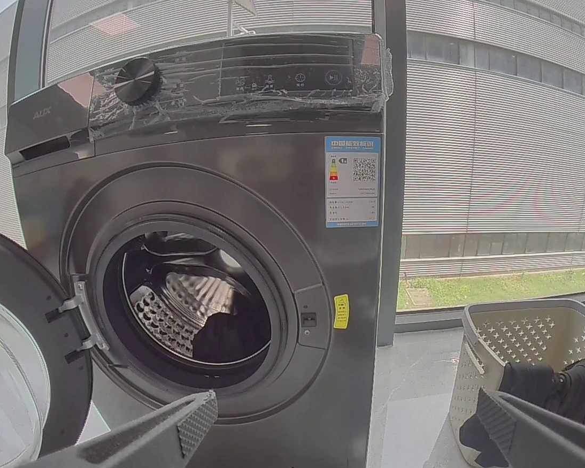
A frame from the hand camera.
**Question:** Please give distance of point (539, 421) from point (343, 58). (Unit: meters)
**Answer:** 0.354 meters or so.

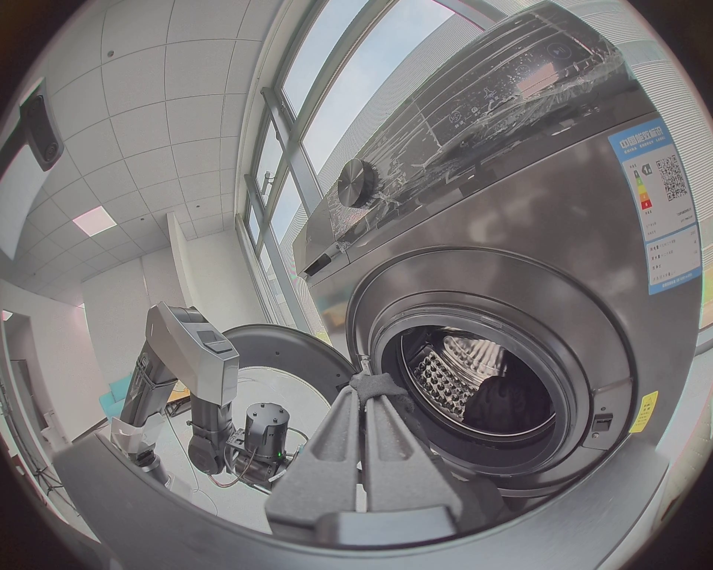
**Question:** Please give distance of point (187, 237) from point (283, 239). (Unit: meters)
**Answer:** 2.768 meters or so.

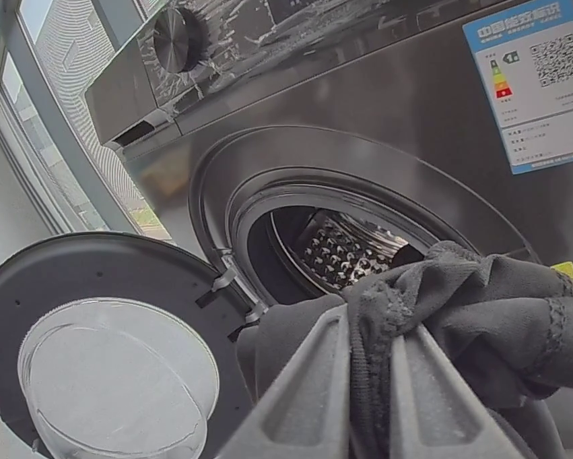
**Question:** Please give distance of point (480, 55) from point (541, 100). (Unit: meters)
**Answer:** 0.048 meters or so.

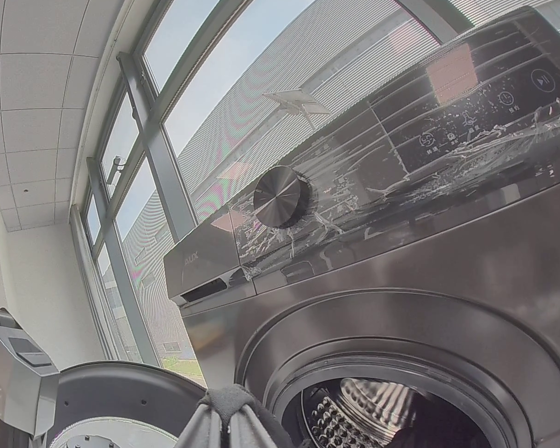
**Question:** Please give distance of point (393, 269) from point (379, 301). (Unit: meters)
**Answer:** 0.033 meters or so.

